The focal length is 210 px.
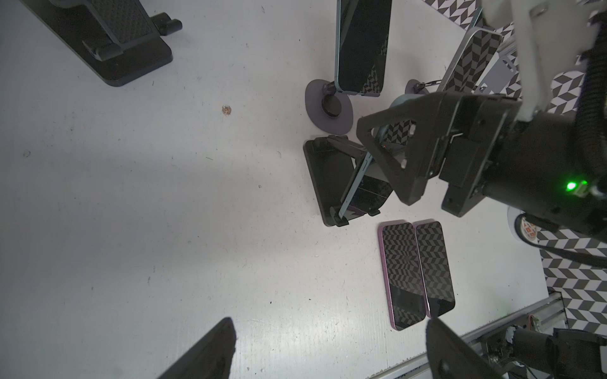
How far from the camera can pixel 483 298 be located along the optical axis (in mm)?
429

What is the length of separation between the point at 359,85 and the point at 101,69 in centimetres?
26.3

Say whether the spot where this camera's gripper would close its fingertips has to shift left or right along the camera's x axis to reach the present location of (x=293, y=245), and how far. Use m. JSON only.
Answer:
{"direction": "left", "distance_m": 0.041}

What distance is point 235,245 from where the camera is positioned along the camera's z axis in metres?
0.234

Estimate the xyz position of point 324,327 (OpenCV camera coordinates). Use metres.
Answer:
(-0.004, 0.141, 0.267)

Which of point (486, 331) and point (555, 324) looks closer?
point (486, 331)

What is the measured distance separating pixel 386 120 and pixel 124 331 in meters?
0.273

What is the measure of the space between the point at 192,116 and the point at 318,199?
0.562 ft

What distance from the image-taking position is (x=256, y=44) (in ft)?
0.945

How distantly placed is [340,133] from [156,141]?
0.755ft

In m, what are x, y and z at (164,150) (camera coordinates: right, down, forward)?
(-0.168, -0.054, 0.219)

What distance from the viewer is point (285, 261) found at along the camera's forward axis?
25.7 centimetres

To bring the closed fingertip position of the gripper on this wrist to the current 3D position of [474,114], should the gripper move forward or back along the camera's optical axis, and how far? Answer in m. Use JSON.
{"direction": "forward", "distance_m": 0.028}

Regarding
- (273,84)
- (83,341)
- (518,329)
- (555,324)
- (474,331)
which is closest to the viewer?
(83,341)

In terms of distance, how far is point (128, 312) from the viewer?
7.34 inches

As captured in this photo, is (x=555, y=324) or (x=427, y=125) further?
(x=555, y=324)

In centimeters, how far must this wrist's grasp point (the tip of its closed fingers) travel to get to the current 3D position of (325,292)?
18.8

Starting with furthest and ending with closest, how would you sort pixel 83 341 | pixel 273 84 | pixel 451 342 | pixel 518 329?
pixel 518 329 > pixel 273 84 > pixel 83 341 > pixel 451 342

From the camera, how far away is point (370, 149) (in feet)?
0.566

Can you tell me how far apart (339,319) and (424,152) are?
22.9 centimetres

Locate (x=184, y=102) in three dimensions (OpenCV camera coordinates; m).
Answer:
(-0.158, -0.109, 0.235)

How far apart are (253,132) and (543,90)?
26.0 centimetres

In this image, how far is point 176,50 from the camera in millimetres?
241

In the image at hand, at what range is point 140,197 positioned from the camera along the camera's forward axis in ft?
0.667

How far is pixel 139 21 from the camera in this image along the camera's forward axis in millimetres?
178

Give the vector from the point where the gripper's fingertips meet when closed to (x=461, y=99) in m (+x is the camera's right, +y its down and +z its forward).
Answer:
(0.074, -0.107, 0.023)

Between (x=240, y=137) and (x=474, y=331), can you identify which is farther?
(x=474, y=331)
